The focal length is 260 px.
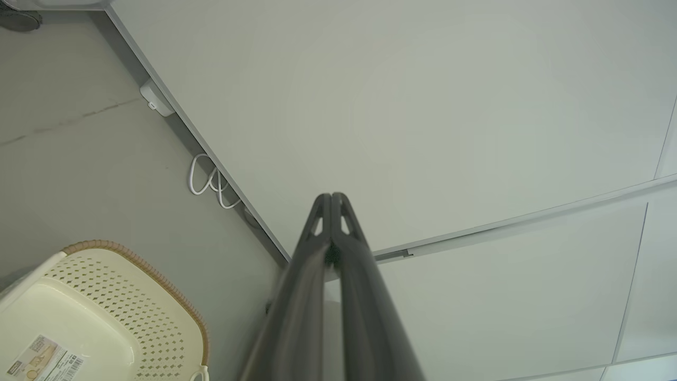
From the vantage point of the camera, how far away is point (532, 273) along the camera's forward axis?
3.082 ft

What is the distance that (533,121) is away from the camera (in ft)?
2.122

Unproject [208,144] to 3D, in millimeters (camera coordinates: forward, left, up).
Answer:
(723, 366, 105)

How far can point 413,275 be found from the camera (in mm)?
985

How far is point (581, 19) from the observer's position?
522 millimetres

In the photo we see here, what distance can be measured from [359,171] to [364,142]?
92 millimetres

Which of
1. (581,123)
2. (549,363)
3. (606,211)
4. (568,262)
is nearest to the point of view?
(581,123)

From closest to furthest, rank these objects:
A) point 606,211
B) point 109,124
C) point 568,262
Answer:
point 109,124 < point 606,211 < point 568,262

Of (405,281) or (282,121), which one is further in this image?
(405,281)

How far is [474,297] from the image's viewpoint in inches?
40.68

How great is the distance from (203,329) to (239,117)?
1.607 feet

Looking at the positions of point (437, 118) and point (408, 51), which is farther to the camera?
point (437, 118)

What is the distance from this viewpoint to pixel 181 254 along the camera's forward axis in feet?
2.077

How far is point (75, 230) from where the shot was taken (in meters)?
0.441

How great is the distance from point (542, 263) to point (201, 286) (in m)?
1.115

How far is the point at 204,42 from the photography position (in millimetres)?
584

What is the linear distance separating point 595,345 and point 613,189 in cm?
100.7

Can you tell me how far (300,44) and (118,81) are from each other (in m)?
0.455

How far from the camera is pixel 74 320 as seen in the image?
38.5cm

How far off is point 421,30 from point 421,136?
0.812 ft

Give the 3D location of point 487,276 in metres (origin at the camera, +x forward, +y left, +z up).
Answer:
(0.961, -0.558, -0.356)

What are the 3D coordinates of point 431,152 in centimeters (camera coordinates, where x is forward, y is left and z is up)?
(71.0, -25.5, 8.0)
